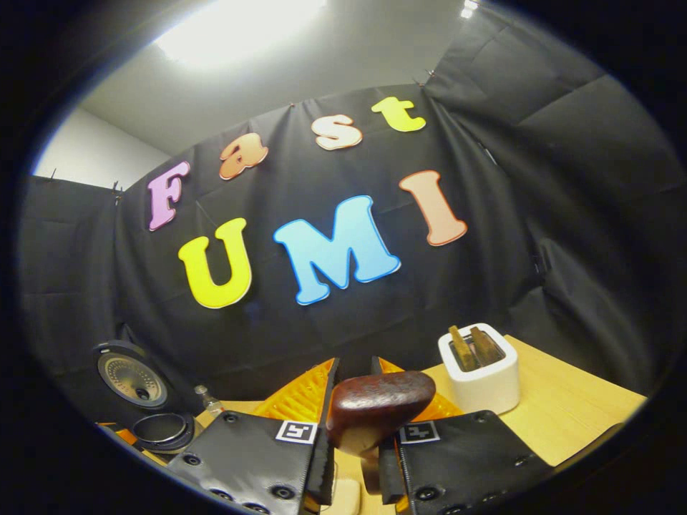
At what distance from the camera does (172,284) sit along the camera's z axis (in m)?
0.732

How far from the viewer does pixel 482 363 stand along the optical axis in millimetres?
300

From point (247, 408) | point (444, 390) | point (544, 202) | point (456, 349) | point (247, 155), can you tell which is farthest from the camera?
point (247, 155)

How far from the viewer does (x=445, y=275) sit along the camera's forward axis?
0.699 metres

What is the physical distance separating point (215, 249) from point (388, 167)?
711 mm

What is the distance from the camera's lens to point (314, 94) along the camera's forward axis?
0.904 m

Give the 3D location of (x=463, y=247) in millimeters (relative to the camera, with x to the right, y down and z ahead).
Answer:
(414, -40, 714)

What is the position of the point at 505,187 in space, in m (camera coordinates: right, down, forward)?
(0.595, -0.302, 0.656)

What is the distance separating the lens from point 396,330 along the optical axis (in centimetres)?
67.9

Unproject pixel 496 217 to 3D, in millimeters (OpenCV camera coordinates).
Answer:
(547, -171, 679)

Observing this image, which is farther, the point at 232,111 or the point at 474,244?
the point at 232,111

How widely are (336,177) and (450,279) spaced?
21.96 inches

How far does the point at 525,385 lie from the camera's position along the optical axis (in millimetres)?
302

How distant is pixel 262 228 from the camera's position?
29.25 inches

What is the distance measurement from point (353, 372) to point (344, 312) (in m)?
0.241

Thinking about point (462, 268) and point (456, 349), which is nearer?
point (456, 349)

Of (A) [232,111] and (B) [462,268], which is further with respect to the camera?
(A) [232,111]

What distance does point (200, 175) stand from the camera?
78.7 centimetres

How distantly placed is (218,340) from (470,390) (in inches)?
31.74

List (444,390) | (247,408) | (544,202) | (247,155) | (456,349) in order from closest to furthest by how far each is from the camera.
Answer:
(456,349) < (444,390) < (544,202) < (247,408) < (247,155)

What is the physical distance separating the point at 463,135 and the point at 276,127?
0.791 meters

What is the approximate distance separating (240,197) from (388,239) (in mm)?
564

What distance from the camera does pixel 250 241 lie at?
73.7cm
